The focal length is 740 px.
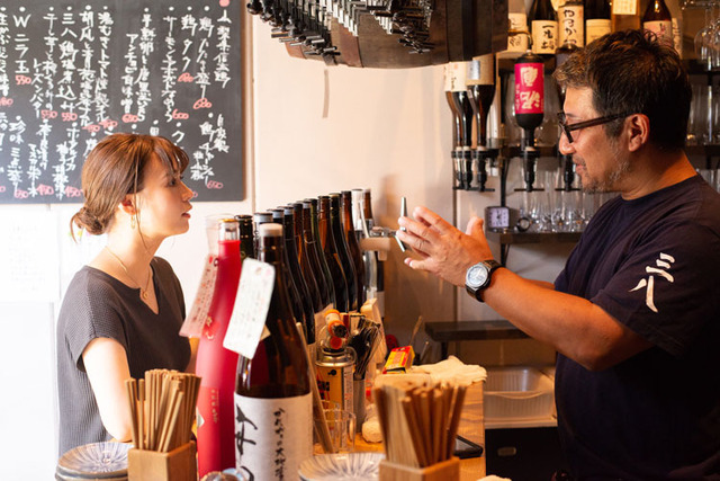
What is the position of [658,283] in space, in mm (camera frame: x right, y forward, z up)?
(591, 1470, -85)

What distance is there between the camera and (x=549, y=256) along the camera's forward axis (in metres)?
3.19

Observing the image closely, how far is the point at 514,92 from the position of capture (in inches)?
118

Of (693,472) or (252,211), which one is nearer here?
(693,472)

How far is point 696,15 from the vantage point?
3.10 meters

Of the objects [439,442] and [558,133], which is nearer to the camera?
[439,442]

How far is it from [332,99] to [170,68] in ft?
2.32

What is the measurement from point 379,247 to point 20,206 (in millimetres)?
1676

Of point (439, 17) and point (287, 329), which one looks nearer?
point (287, 329)

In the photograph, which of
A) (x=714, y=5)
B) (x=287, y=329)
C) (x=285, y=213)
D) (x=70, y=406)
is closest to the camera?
(x=287, y=329)

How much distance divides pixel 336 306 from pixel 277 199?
1.19m

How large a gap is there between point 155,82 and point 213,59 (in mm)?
266

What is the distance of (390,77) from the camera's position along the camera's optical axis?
316 cm

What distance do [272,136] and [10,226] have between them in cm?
122

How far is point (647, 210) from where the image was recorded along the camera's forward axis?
65.5 inches

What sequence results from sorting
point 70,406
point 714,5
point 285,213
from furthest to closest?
point 714,5, point 70,406, point 285,213

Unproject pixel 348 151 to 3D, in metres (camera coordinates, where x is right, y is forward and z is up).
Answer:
(-0.05, 3.19, 0.38)

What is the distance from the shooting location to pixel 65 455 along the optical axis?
3.27ft

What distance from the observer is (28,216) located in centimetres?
324

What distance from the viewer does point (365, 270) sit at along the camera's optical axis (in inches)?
100

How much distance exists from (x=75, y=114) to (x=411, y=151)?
1.46 meters

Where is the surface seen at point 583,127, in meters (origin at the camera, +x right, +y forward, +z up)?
(0.52, 1.74, 0.26)

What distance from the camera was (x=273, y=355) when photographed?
105cm
